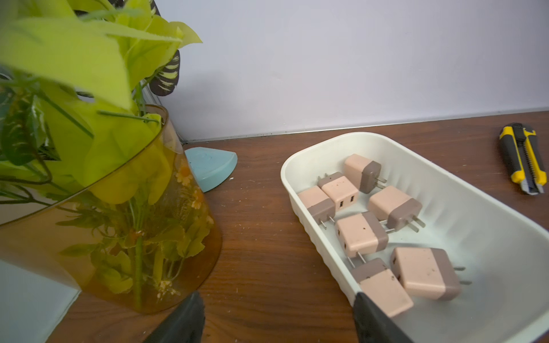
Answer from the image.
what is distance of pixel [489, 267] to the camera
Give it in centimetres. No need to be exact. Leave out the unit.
18
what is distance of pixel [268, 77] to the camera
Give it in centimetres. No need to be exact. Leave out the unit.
41
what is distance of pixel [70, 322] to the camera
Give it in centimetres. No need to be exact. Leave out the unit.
23
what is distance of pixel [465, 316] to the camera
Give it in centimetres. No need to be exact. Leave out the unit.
18
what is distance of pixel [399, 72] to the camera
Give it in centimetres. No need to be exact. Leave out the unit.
38
